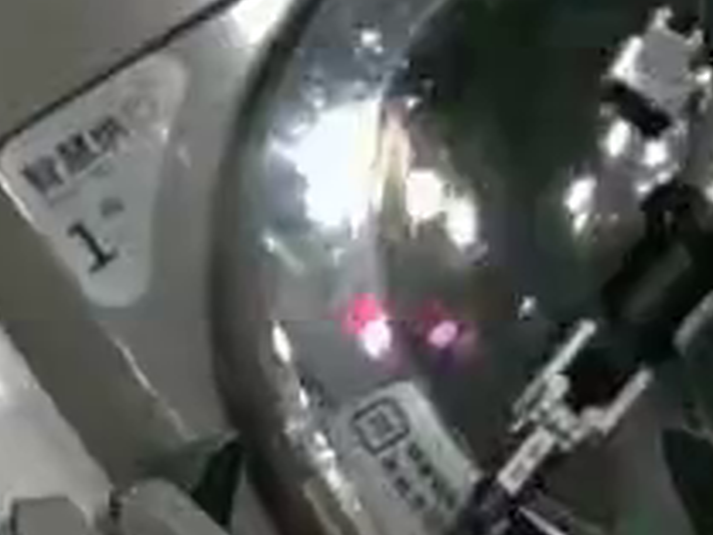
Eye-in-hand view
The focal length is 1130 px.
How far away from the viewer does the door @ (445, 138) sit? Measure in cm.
75.0 cm
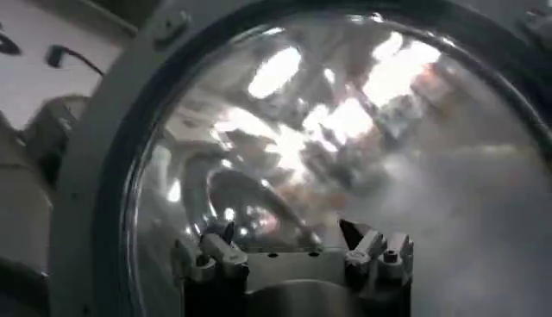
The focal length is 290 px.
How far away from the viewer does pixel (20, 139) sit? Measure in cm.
44.3 cm
